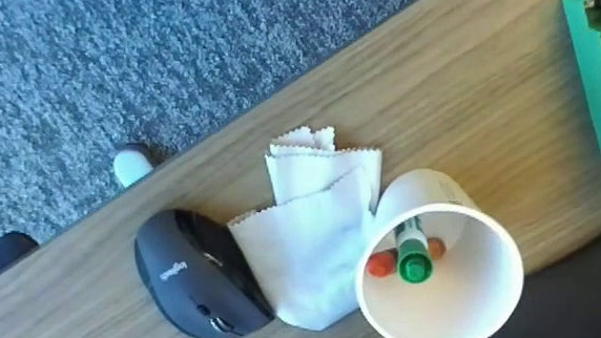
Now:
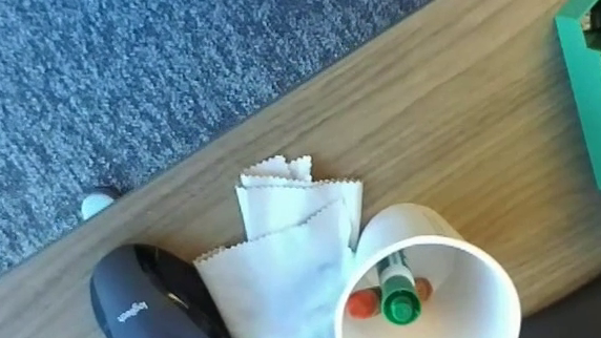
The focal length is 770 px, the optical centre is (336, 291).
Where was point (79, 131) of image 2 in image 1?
[109, 89]
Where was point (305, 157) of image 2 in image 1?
[328, 128]
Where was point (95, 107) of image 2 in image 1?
[124, 65]
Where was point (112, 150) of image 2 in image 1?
[142, 108]
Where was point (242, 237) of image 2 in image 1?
[271, 202]
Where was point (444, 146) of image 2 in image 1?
[458, 116]
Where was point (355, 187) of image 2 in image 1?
[375, 155]
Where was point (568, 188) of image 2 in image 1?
[573, 154]
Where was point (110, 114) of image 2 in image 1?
[139, 73]
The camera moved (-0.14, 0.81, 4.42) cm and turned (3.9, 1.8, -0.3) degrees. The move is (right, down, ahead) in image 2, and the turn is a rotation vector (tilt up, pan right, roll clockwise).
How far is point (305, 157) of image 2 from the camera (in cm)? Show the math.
In image 1: (328, 128)
Lens distortion: small
Corrected for the turn = (328, 128) rotated by (-3.9, -1.8, 0.3) degrees = (305, 182)
Disparity in y = 182 - 157 = 25 px
Pixels from centre = 182 - 291 = -109 px
Depth = (focal length * move down - pixels from centre * move ahead) / disparity = (770 * 0.81 - (-109) * 4.42) / 25 = (623.7 - (-481.78)) / 25 = 1105.48 / 25 = 44.2 cm
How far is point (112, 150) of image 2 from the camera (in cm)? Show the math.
In image 1: (142, 108)
Lens distortion: small
Corrected for the turn = (142, 108) rotated by (-3.9, -1.8, 0.3) degrees = (120, 160)
Disparity in y = 160 - 150 = 10 px
Pixels from centre = 160 - 291 = -131 px
Depth = (focal length * move down - pixels from centre * move ahead) / disparity = (770 * 0.81 - (-131) * 4.42) / 10 = (623.7 - (-579.02)) / 10 = 1202.72 / 10 = 120.3 cm
